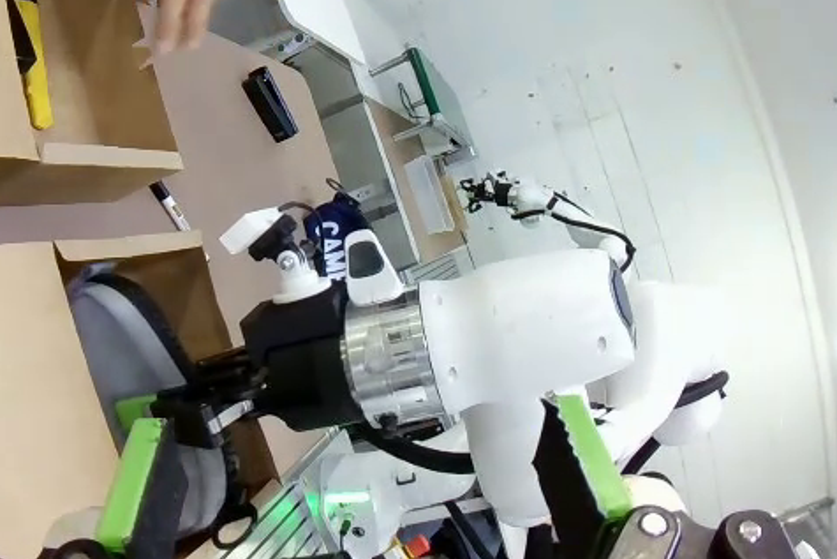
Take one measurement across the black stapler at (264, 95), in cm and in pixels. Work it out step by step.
Actual size ≈ 12.1 cm
Endpoints: (251, 71), (287, 138)
Apparent size = √((287 − 251)² + (138 − 71)²) = 76 px
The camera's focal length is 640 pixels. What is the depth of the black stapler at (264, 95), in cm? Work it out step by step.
Distance = focal length × actual size ÷ apparent size = 640 × 12.1 ÷ 76 = 101.9 cm
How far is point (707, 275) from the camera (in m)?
2.913
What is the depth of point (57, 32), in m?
0.566
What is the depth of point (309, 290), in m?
0.412
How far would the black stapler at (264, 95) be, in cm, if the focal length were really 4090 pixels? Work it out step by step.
Distance = focal length × actual size ÷ apparent size = 4090 × 12.1 ÷ 76 = 651.2 cm
